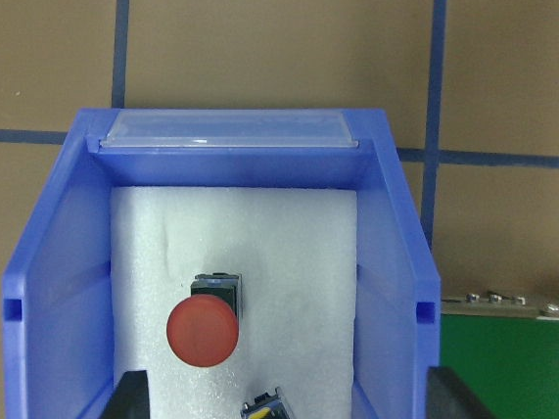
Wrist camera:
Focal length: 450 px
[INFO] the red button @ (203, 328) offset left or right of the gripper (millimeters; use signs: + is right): -37
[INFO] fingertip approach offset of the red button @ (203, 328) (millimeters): 78
